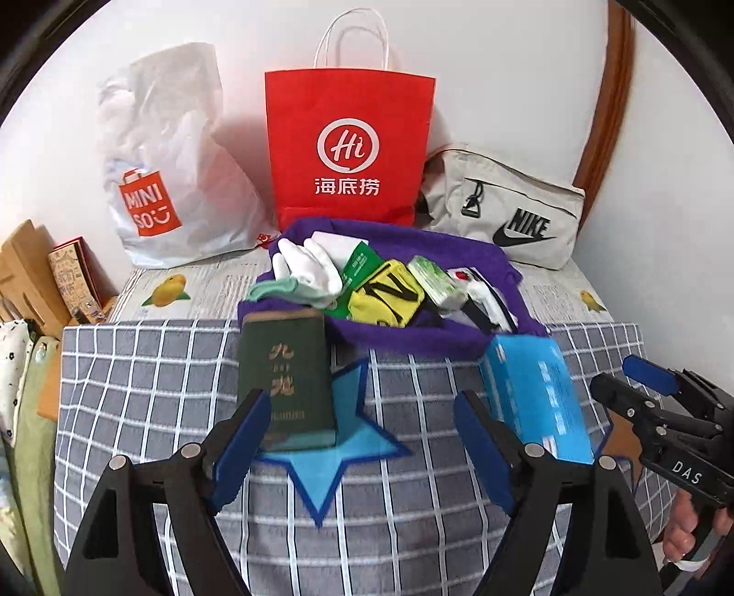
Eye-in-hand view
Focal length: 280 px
(1) Which half, bottom or top, does the grey checked pillow at (138, 381) occupy after the frame is given a three-quarter turn anticlockwise?
Solution: Top
(2) If every pixel's y were replaced by height minus y, which side would the grey Nike pouch land on, right or left?
Solution: Right
(3) If I poke the grey Nike pouch on its left side, will it slide toward the centre of the photo?
Solution: No
(4) After flipping this image so left swaps with right, is the grey checked pillow at (138, 381) on the right or left?
Solution: Right
